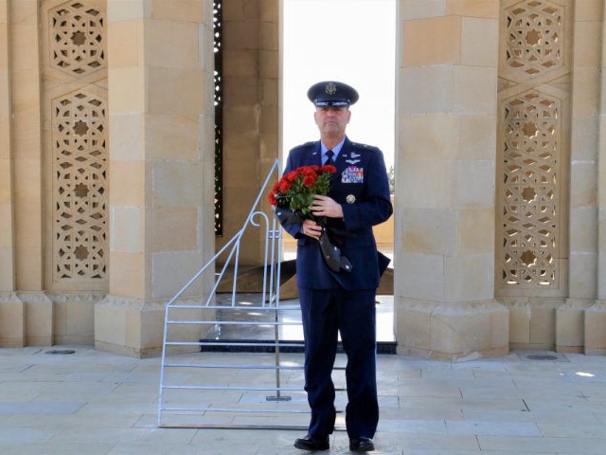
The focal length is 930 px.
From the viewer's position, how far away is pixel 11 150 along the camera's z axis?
8.75 m

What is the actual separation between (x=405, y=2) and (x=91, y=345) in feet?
14.1

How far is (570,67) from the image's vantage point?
28.0 feet

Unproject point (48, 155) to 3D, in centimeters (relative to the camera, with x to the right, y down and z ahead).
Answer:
(-242, -68, 886)

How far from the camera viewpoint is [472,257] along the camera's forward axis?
8172mm

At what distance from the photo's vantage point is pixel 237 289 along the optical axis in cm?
1125

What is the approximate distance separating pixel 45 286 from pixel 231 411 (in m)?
3.37

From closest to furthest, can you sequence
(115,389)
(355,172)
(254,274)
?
(355,172) → (115,389) → (254,274)

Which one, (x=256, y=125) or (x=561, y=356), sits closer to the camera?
(x=561, y=356)

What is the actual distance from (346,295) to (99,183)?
13.6 feet

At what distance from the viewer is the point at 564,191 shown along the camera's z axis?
8.57 meters

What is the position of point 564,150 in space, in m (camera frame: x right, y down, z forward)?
(2.39, -0.71, 8.55)

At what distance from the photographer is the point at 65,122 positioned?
29.1 ft

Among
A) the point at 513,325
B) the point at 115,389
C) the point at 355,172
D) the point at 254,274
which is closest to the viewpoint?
the point at 355,172

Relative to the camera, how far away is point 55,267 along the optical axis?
8.93 m

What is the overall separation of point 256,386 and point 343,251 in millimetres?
2200

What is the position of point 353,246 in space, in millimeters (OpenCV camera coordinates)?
(294, 113, 5423)

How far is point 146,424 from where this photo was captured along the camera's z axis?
6.12m

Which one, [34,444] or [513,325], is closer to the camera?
[34,444]

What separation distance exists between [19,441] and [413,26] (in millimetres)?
4787

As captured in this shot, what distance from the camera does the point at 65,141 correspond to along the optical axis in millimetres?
8887

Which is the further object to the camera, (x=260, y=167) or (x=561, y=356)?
(x=260, y=167)

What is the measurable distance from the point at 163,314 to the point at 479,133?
3213 mm
